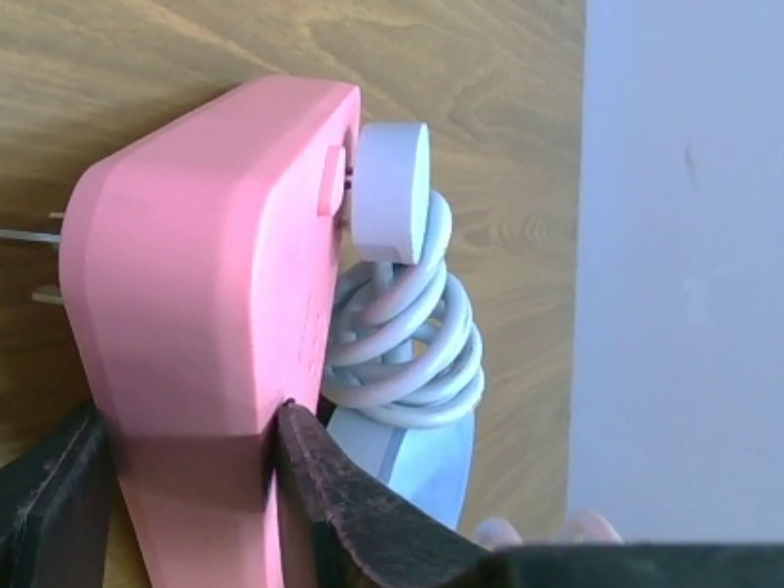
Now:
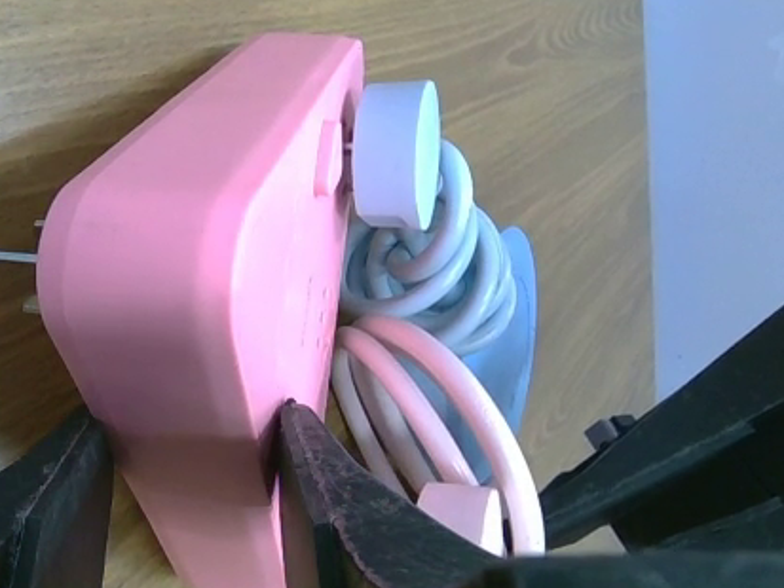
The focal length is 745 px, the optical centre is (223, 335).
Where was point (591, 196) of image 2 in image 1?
[521, 388]
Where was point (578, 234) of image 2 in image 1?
[506, 421]
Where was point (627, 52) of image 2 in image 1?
[562, 265]
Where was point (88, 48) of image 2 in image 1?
[80, 88]
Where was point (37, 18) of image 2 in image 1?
[36, 42]
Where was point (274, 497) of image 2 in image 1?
moved
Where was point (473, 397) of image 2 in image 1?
hidden
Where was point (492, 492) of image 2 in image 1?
out of view
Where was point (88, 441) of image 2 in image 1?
on the gripper
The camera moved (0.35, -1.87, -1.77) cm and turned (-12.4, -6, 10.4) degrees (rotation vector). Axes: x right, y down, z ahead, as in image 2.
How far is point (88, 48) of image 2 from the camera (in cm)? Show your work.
Same point in image 1: (80, 88)
Lens distortion: small
Corrected for the turn = (80, 88) rotated by (12.4, 6, -10.4) degrees = (89, -74)
Disparity in y = -74 - 48 = -122 px
Pixels from centre = -74 - 335 = -409 px
Depth = (focal length × move down - pixels from centre × move ahead) / disparity = (745 × (-1.87) - (-409) × (-1.77)) / (-122) = (-1393.15 - 723.93) / (-122) = -2117.08 / (-122) = 17.4 cm
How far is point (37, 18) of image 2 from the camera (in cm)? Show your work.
Same point in image 1: (36, 42)
Lens distortion: small
Corrected for the turn = (36, 42) rotated by (12.4, 6, -10.4) degrees = (32, -116)
Disparity in y = -116 - 18 = -134 px
Pixels from centre = -116 - 335 = -451 px
Depth = (focal length × move down - pixels from centre × move ahead) / disparity = (745 × (-1.87) - (-451) × (-1.77)) / (-134) = (-1393.15 - 798.27) / (-134) = -2191.42 / (-134) = 16.4 cm
